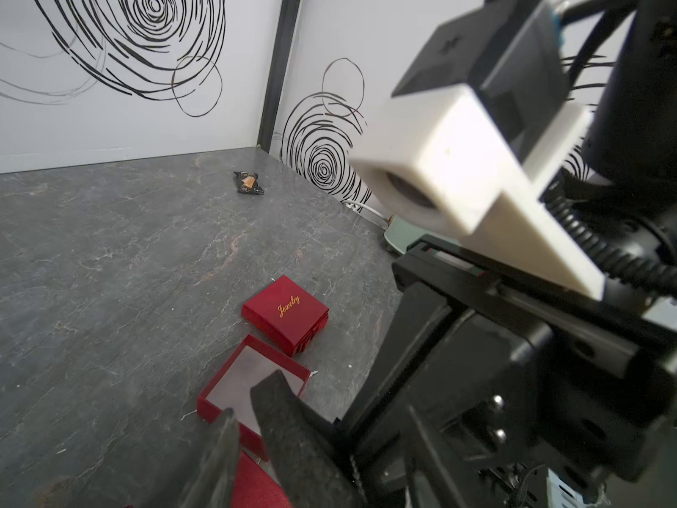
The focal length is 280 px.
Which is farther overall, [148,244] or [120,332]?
[148,244]

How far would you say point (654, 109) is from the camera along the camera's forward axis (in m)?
0.107

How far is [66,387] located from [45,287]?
0.126 metres

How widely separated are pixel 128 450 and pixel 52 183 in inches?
16.36

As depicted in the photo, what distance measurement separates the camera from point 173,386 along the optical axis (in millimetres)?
270

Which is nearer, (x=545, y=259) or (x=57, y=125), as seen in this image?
(x=545, y=259)

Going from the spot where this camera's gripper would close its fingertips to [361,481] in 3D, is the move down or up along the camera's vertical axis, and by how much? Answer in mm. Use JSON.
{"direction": "down", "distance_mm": 27}

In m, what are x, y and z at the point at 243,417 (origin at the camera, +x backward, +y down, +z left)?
(-0.266, 0.147, 0.092)

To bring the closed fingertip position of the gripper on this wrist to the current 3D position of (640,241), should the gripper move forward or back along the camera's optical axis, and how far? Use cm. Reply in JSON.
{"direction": "forward", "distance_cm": 2.9}

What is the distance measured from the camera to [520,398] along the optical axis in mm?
100

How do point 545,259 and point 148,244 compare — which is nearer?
point 545,259

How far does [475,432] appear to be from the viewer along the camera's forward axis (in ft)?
0.395

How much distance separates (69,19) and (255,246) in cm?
41.6

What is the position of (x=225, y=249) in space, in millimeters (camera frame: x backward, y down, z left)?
(-442, -6, 181)

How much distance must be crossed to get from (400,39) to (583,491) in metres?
0.690

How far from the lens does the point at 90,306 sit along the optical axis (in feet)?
0.971

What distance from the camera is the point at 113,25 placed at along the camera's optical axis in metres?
0.442

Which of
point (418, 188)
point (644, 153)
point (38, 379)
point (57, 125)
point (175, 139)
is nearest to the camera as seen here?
point (418, 188)

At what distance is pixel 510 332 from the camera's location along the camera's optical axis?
0.098m

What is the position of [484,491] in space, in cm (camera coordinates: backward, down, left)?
(-6.3, 4.8, -3.1)

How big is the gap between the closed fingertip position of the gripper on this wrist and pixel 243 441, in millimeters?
205

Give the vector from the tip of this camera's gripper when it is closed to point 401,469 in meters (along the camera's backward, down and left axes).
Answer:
(-0.009, 0.022, -0.029)

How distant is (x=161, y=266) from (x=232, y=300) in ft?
0.349

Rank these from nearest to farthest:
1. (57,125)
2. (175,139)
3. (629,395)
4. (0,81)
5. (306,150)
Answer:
(629,395) → (0,81) → (57,125) → (175,139) → (306,150)

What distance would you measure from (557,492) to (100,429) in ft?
1.576

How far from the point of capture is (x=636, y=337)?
0.088 m

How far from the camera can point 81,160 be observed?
1.608 feet
